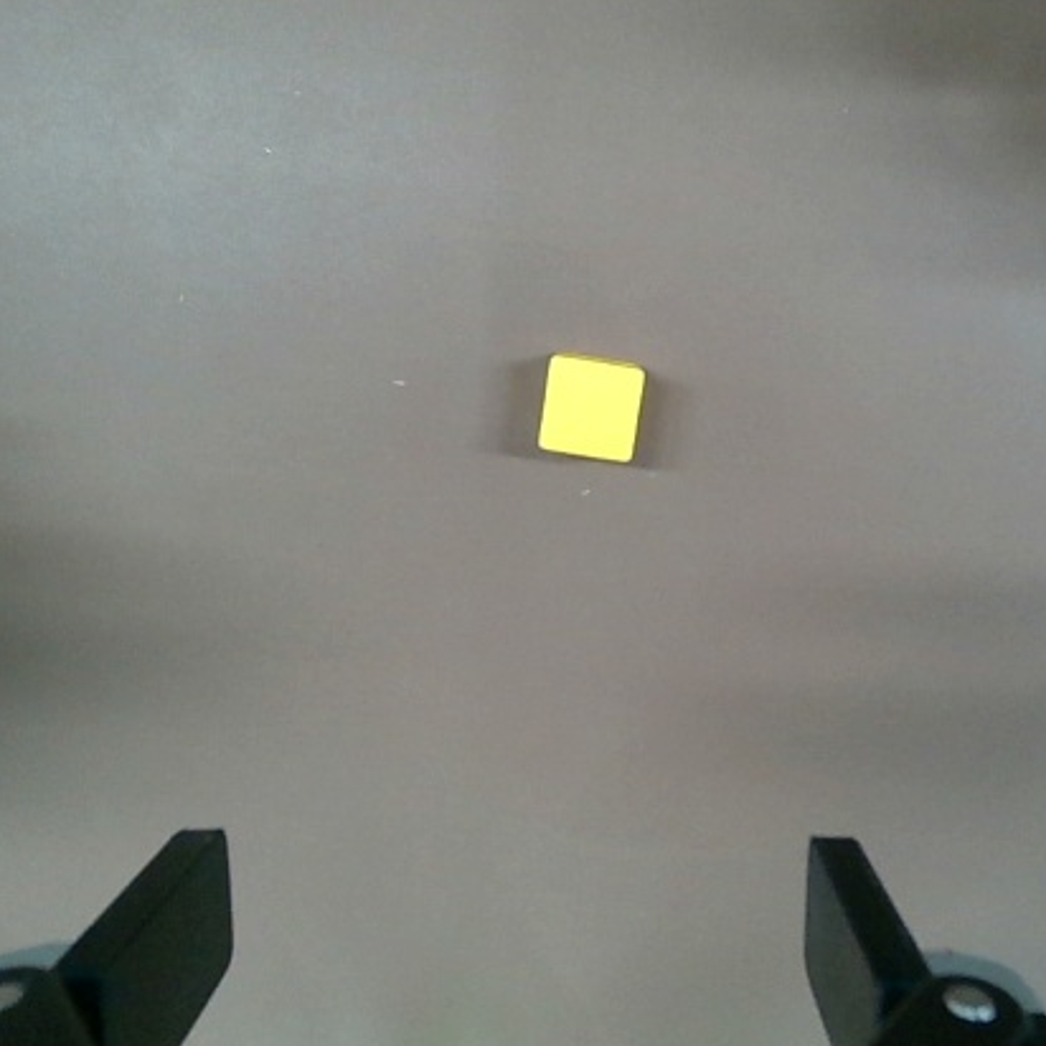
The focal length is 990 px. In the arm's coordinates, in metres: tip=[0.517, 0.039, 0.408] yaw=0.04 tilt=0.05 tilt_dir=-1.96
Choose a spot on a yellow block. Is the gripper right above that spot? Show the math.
Yellow block: pixel (595, 397)
Spot straight below the gripper: (582, 491)
Error right in the picture ≈ 0.008 m
Error up in the picture ≈ 0.058 m
Picture right, in the arm's axes = (cos(yaw), sin(yaw)) = (cos(0.04), sin(0.04)) = (0.999, 0.040)
Picture up, in the arm's axes = (-sin(yaw), cos(yaw)) = (-0.040, 0.999)
Move = error right × picture right + error up × picture up = 0.008 × (0.999, 0.040) + 0.058 × (-0.040, 0.999) = (0.006, 0.058) m
Goal = tip + move = (0.517, 0.039) + (0.006, 0.058) = (0.523, 0.097) m
Distance to move = √(0.006² + 0.058²) = 0.058 m
Lined up (within 0.02 m)? 0.058 ≥ 0.02, so no
